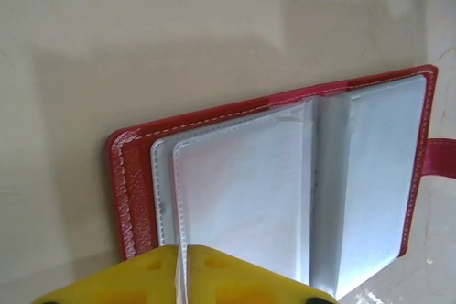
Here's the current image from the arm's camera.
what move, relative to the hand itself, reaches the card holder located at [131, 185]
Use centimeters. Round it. Left 1 cm; up 1 cm; forward 2 cm
